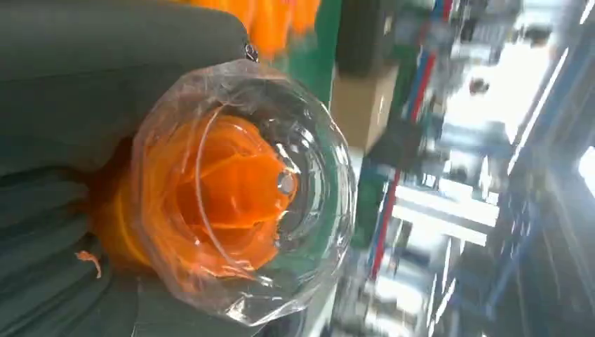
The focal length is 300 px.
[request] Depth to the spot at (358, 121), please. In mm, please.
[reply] 846 mm
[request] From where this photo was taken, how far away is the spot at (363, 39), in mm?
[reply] 741 mm
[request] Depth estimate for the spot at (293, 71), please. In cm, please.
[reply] 61.4 cm
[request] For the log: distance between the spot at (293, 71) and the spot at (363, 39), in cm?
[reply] 24.5 cm
